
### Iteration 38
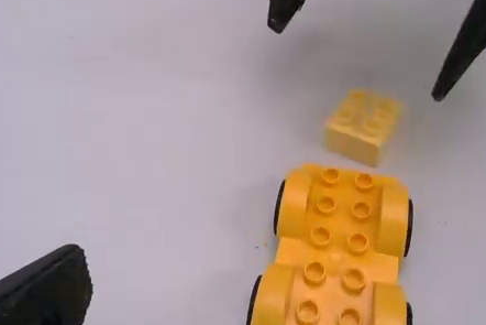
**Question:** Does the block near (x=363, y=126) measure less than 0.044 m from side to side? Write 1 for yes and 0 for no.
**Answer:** 1


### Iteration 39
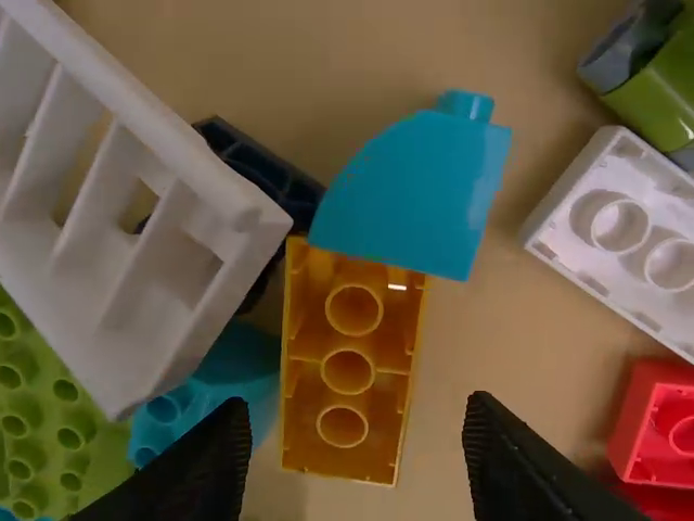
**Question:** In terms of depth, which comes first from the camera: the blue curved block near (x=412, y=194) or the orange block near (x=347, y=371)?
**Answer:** the blue curved block

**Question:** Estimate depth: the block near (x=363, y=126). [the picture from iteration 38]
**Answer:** 0.237 m

